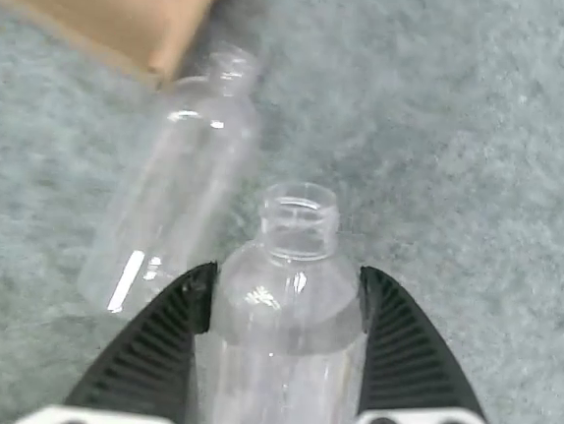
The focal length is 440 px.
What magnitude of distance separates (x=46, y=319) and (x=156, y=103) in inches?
4.17

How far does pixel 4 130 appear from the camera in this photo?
18.5 cm

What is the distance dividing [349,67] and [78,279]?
0.157 m

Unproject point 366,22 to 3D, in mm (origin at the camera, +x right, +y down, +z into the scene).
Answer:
(40, -90, 209)

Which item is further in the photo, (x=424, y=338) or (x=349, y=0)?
(x=349, y=0)

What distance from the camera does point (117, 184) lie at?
0.646 feet

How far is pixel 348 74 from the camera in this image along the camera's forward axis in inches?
8.29

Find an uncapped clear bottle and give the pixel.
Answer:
[289, 307]

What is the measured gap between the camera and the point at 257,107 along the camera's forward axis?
20.4 centimetres

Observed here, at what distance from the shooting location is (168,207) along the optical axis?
20.3cm

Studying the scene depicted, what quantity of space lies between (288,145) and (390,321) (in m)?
0.120

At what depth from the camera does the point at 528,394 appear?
0.267m

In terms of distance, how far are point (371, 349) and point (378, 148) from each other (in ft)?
0.455

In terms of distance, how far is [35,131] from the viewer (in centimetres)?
18.7

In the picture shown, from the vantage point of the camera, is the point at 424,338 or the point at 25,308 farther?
the point at 25,308

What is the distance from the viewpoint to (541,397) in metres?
0.270

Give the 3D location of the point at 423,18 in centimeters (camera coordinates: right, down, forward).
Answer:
(6.9, -9.5, 21.4)

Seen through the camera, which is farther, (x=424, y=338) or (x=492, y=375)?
(x=492, y=375)
